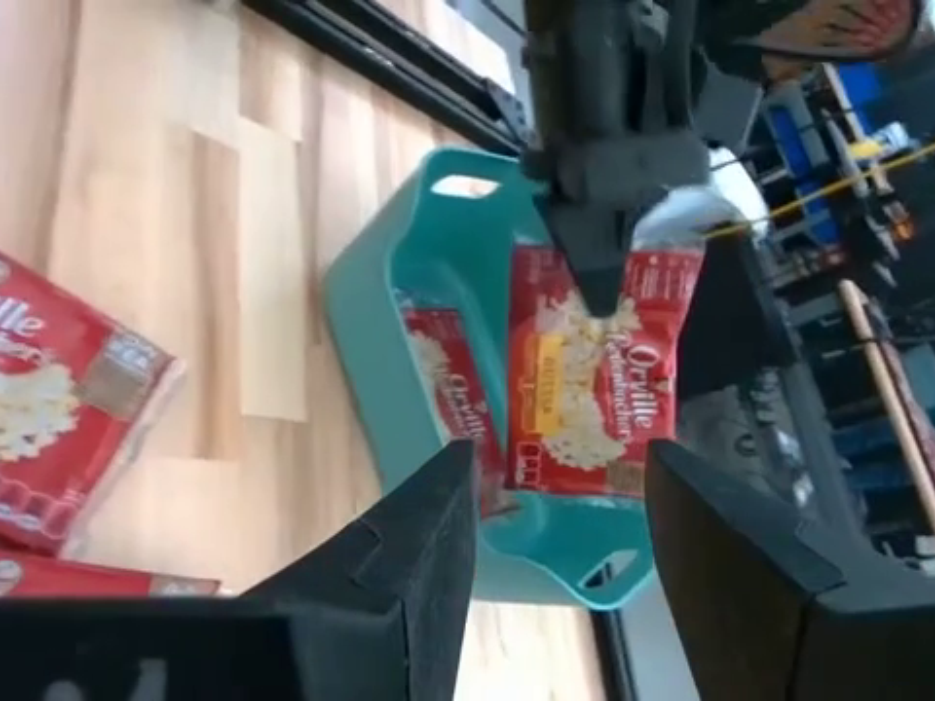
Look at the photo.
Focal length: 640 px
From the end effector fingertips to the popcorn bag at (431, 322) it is 354 mm.
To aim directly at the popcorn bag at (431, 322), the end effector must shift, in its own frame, down.
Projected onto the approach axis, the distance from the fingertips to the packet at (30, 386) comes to 145 mm.
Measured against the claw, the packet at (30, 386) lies left.
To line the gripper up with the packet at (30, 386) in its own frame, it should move 210 mm left and 50 mm down.
